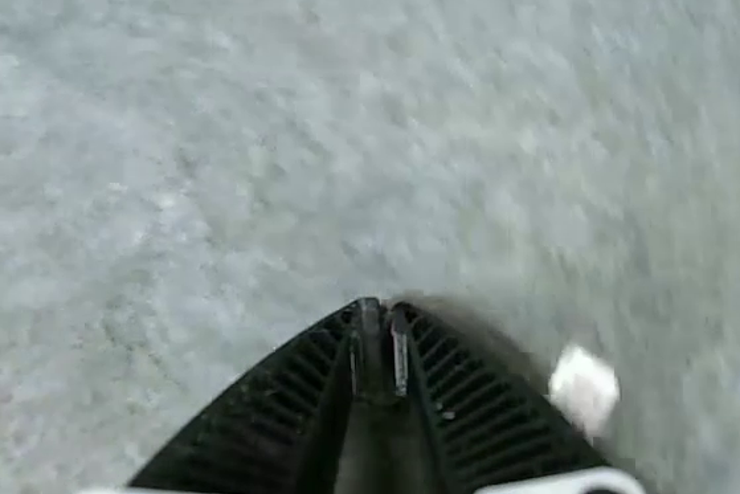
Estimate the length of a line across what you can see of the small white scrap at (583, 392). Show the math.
Real size ≈ 1.8 cm
Endpoints: (549, 377), (613, 406)
Apparent size = √((613 - 549)² + (406 - 377)²) = 70 px
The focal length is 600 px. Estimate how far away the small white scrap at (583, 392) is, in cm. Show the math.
Distance = focal length · real size / apparent size = 600 · 1.8 / 70 = 15.4 cm
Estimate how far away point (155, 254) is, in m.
0.14
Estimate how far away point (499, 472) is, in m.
0.08
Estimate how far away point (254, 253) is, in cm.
14.0
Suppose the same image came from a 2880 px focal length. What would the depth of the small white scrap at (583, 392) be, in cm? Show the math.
Distance = focal length · real size / apparent size = 2880 · 1.8 / 70 = 74.1 cm
